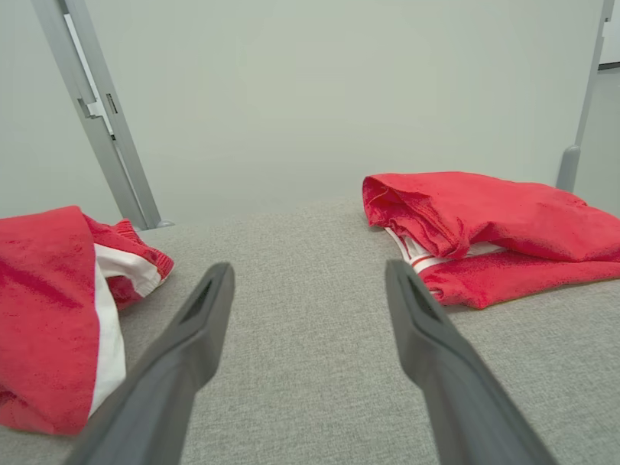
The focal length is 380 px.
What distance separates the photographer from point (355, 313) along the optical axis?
0.280 meters

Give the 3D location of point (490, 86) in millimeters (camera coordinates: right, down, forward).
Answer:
(367, -298, 786)

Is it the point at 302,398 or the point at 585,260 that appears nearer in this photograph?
the point at 302,398

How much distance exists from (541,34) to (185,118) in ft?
2.340

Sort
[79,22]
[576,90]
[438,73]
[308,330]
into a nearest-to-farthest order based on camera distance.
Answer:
[308,330] → [79,22] → [438,73] → [576,90]

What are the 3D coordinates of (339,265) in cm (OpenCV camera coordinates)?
(2.7, 2.9, 33.7)

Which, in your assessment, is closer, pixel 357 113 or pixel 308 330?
pixel 308 330

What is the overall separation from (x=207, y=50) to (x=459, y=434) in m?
0.728

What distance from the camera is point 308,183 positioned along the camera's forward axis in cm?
81.3

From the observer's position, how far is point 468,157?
85.1cm

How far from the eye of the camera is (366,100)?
2.479ft

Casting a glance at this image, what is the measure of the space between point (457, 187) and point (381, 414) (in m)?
0.229

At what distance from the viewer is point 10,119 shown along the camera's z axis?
65.8cm

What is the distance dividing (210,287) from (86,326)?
167 mm

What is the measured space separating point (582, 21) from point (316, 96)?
0.551 metres

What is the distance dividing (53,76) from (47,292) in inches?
23.68

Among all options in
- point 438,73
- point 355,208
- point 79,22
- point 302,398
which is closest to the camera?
point 302,398

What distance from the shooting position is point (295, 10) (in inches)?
26.12

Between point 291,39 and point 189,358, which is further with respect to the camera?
point 291,39

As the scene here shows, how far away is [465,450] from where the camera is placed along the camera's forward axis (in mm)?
62

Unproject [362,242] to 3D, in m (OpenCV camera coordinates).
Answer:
(0.051, 0.010, 0.368)

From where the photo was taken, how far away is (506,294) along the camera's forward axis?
0.910 ft

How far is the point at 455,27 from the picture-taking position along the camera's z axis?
723 mm
